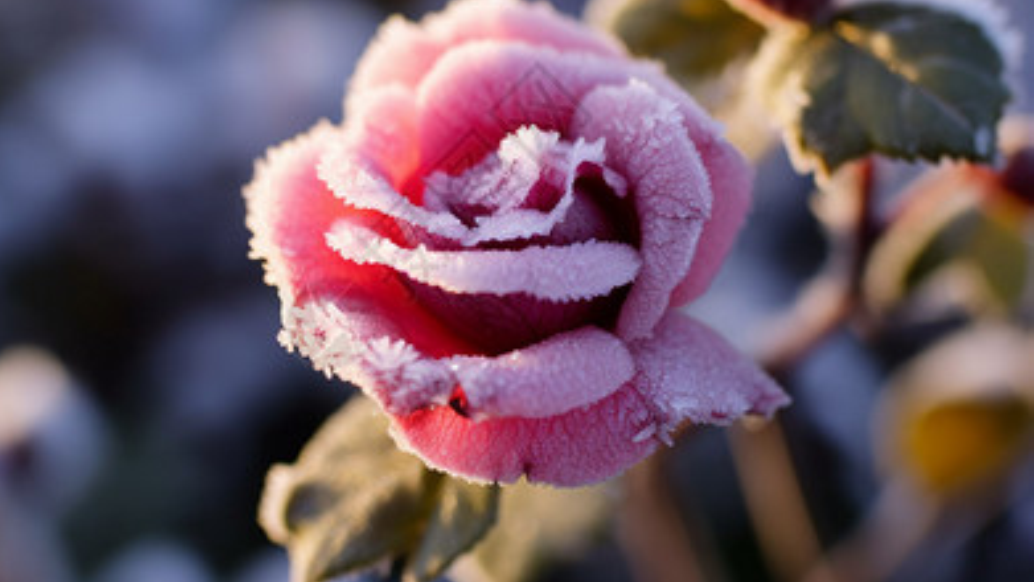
Width-wise, the rose bloom seen at column 511, row 247 comes in at five centimetres.
The camera is separated from the rose bloom seen at column 511, row 247 by twenty centimetres.
From the lens, the rose petal seen at column 604, row 424 is about twenty centimetres away.
